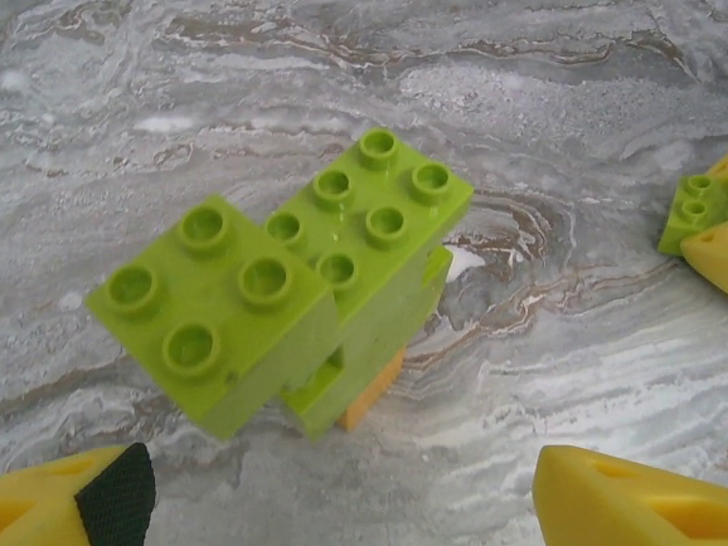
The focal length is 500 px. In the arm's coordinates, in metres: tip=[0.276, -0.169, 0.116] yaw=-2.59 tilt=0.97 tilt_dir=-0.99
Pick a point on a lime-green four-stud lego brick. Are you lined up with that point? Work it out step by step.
Lime-green four-stud lego brick: pixel (221, 312)
Spot straight below the gripper: (351, 521)
Gap right in the image ≈ -0.019 m
Gap up in the image ≈ 0.021 m
Image right, in the arm's axes = (cos(yaw), sin(yaw)) = (cos(-2.59), sin(-2.59)) = (-0.852, -0.524)
Image up, in the arm's axes = (-sin(yaw), cos(yaw)) = (0.524, -0.852)
Move = gap right × image right + gap up × image up = -0.019 × (-0.852, -0.524) + 0.021 × (0.524, -0.852) = (0.027, -0.008) m
Goal = tip + move = (0.276, -0.169) + (0.027, -0.008) = (0.303, -0.177) m
Length of the move = √(0.027² + (-0.008)²) = 0.028 m
Lined up (within 0.02 m)? 0.028 ≥ 0.02, so no
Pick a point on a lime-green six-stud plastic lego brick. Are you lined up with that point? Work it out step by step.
Lime-green six-stud plastic lego brick: pixel (369, 223)
Spot straight below the gripper: (351, 521)
Gap right in the image ≈ 0.007 m
Gap up in the image ≈ 0.050 m
Image right, in the arm's axes = (cos(yaw), sin(yaw)) = (cos(-2.59), sin(-2.59)) = (-0.852, -0.524)
Image up, in the arm's axes = (-sin(yaw), cos(yaw)) = (0.524, -0.852)
Move = gap right × image right + gap up × image up = 0.007 × (-0.852, -0.524) + 0.050 × (0.524, -0.852) = (0.020, -0.046) m
Goal = tip + move = (0.276, -0.169) + (0.020, -0.046) = (0.296, -0.215) m
Length of the move = √(0.020² + (-0.046)²) = 0.050 m
Lined up (within 0.02 m)? 0.050 ≥ 0.02, so no
